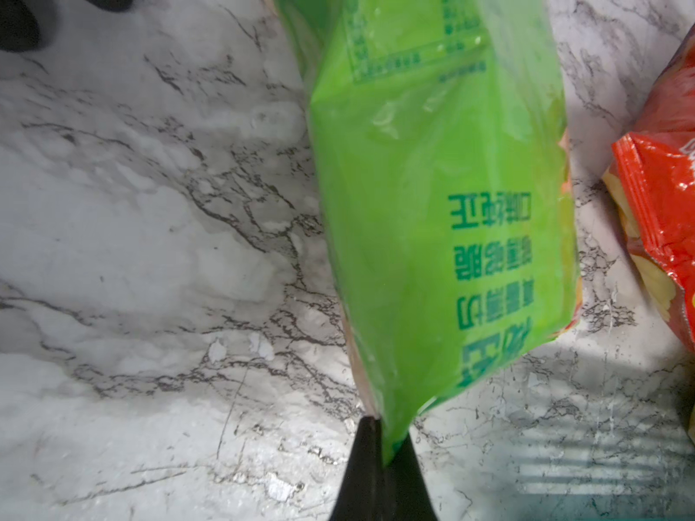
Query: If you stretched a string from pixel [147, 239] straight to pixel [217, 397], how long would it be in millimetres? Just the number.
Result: 67
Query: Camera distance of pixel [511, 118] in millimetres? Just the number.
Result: 79
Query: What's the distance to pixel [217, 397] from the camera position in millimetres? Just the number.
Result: 131
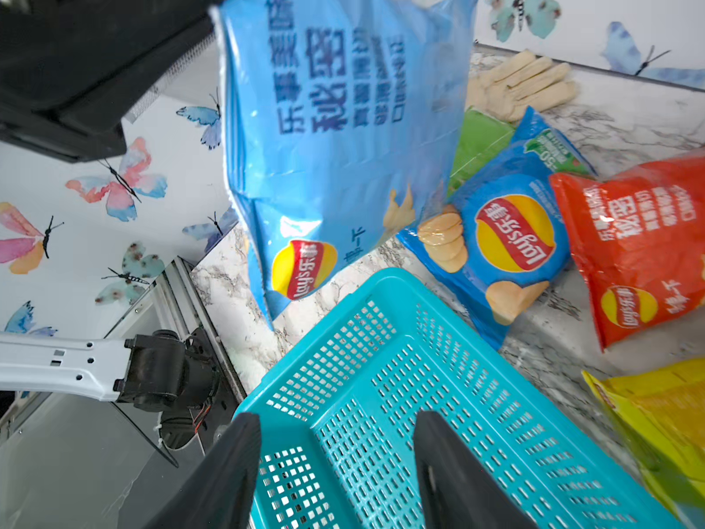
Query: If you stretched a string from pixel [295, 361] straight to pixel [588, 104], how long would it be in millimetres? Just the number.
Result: 536
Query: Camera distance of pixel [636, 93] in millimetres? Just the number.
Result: 445
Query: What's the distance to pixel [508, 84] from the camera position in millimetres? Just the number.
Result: 520
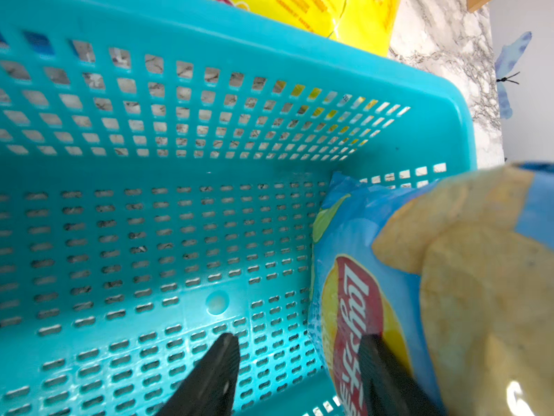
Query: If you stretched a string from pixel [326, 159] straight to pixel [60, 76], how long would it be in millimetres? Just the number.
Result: 167
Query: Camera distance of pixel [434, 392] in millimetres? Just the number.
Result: 61
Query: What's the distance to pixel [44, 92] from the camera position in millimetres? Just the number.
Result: 100
